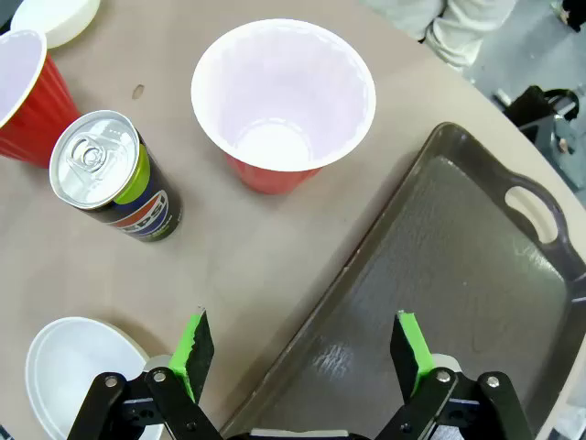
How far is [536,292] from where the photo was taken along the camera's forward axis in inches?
10.91

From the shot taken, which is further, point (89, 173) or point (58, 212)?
point (58, 212)

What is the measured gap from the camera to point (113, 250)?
0.767 ft

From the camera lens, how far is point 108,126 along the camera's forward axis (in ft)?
0.452

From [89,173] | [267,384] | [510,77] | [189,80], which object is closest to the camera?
[89,173]

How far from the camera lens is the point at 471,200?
0.282m

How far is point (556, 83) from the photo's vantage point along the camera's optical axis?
52.26 inches

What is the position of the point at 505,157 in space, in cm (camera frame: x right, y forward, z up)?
(22.2, 30.1, 7.5)

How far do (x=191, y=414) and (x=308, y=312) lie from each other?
177 mm

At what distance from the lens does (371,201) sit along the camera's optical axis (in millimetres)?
270

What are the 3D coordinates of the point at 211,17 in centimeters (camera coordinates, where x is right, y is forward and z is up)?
(-8.5, 27.5, 20.6)

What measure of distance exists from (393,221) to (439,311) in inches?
3.42

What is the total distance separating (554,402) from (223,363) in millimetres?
334

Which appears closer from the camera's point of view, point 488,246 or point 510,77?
point 488,246

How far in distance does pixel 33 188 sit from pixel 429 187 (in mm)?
357

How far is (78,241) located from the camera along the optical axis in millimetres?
230

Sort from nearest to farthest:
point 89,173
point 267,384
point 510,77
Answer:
point 89,173
point 267,384
point 510,77

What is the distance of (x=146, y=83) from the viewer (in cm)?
25.7

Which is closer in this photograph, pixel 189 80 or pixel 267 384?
pixel 267 384

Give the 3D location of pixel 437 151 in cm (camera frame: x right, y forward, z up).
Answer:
(12.7, 27.9, 6.9)

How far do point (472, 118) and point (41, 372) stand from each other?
17.93 inches

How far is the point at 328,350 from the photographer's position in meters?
0.242

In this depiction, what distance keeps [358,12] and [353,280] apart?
27.8 cm
